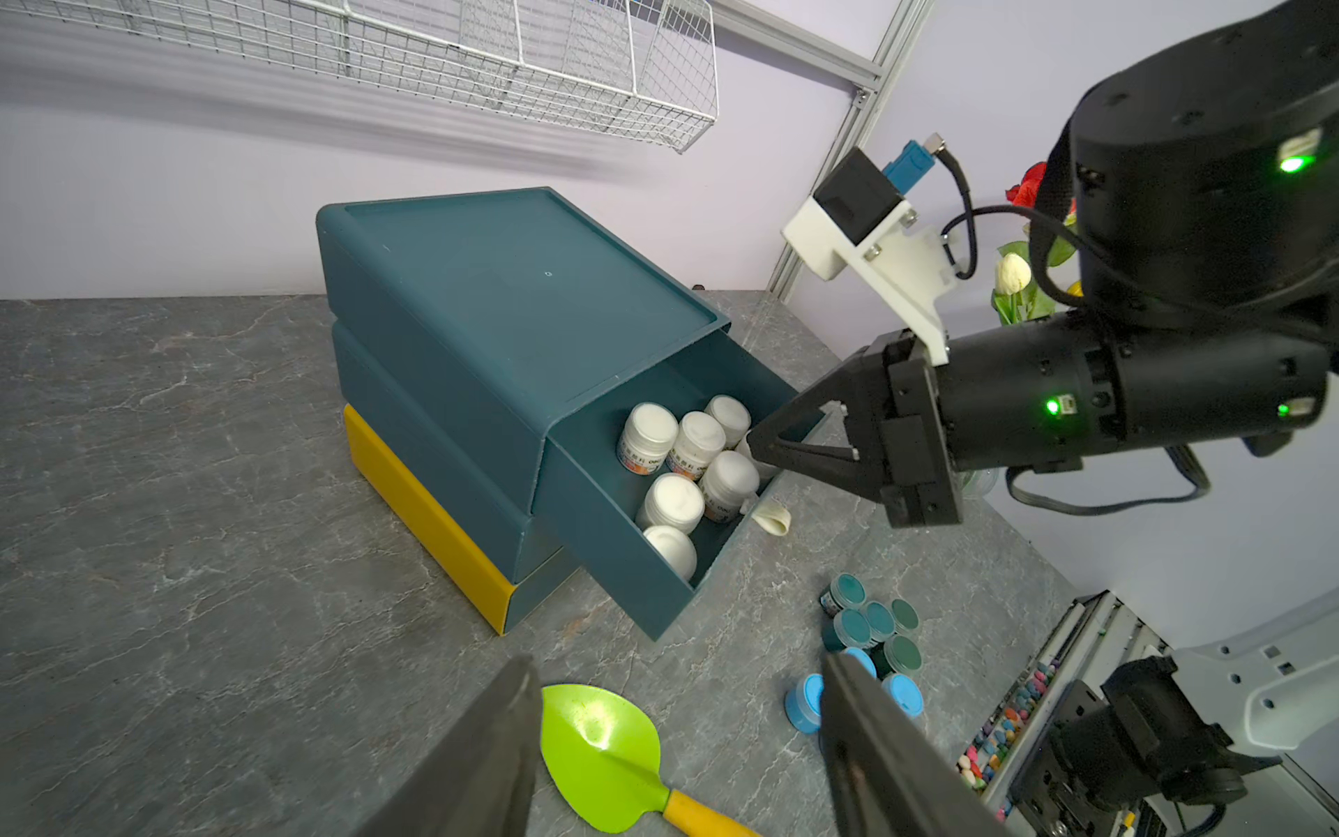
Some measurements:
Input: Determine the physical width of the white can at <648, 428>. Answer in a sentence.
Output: The estimated width of the white can at <648, 428> is 1.3in.
